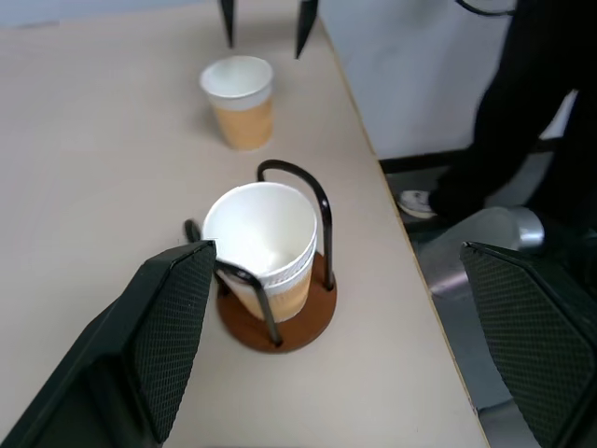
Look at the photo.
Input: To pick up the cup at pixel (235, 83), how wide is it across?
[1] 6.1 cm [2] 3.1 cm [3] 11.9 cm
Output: 1
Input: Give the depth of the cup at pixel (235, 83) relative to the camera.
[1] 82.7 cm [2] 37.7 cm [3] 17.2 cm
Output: 2
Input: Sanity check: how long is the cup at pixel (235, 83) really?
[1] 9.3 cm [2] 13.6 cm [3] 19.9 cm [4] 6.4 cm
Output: 1
